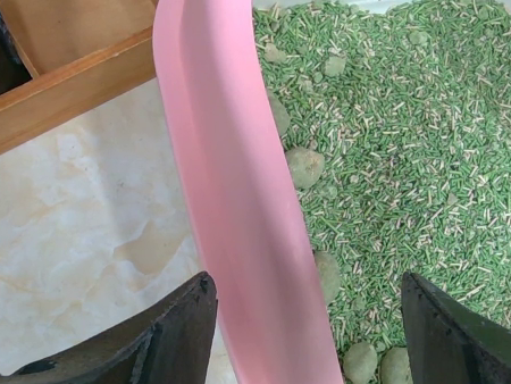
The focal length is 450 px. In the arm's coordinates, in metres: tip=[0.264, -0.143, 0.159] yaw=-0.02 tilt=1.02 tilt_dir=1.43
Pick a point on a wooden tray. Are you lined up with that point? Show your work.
Wooden tray: at (77, 10)
Where the gripper would land if lowered vertically: (306, 285)
Offset right in the picture ≈ -0.124 m
Offset up in the picture ≈ 0.172 m
Picture right, in the arm's axes = (cos(yaw), sin(yaw)) = (cos(-0.02), sin(-0.02)) = (1.000, -0.020)
Picture up, in the arm's axes = (-sin(yaw), cos(yaw)) = (0.020, 1.000)
Move = offset right * picture right + offset up * picture up = -0.124 * (1.000, -0.020) + 0.172 * (0.020, 1.000) = (-0.121, 0.174) m
Target = tip + move = (0.264, -0.143) + (-0.121, 0.174) = (0.143, 0.031) m
Distance to move = sqrt((-0.121)^2 + 0.174^2) = 0.212 m
Lined up (within 0.02 m)? 0.212 >= 0.02, so no
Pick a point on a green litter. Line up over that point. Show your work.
Green litter: at (445, 181)
Where the gripper would land if lowered vertically: (306, 285)
Offset right in the picture ≈ 0.107 m
Offset up in the picture ≈ 0.066 m
Picture right, in the arm's axes = (cos(yaw), sin(yaw)) = (cos(-0.02), sin(-0.02)) = (1.000, -0.020)
Picture up, in the arm's axes = (-sin(yaw), cos(yaw)) = (0.020, 1.000)
Move = offset right * picture right + offset up * picture up = 0.107 * (1.000, -0.020) + 0.066 * (0.020, 1.000) = (0.108, 0.064) m
Target = tip + move = (0.264, -0.143) + (0.108, 0.064) = (0.372, -0.079) m
Distance to move = sqrt(0.108^2 + 0.064^2) = 0.126 m
Lined up already (within 0.02 m)? 0.126 >= 0.02, so no
